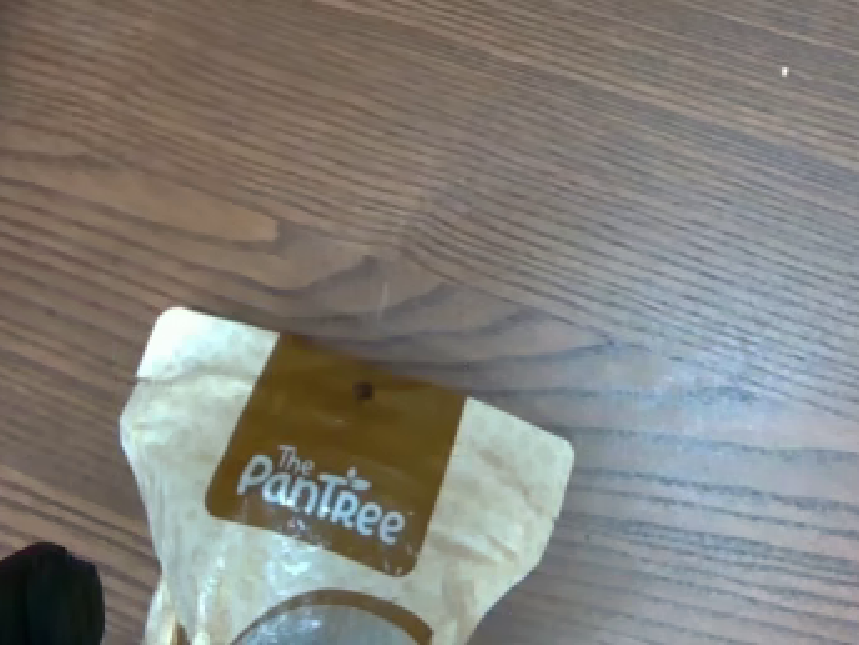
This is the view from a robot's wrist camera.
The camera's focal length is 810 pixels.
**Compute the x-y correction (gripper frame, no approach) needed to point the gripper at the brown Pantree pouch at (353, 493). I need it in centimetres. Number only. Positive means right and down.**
[-3.7, 9.1]

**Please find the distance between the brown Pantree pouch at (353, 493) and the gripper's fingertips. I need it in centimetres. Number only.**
16.3

